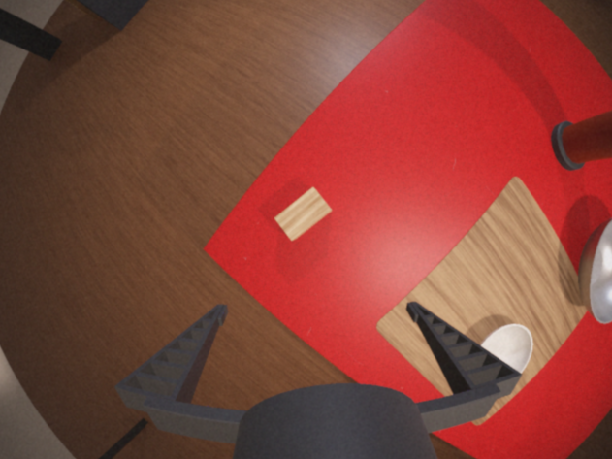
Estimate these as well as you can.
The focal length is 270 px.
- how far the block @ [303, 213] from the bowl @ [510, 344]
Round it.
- roughly 42 centimeters
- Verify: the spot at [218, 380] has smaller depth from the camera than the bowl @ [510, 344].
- no
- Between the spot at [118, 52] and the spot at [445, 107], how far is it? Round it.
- Just about 198 centimeters.
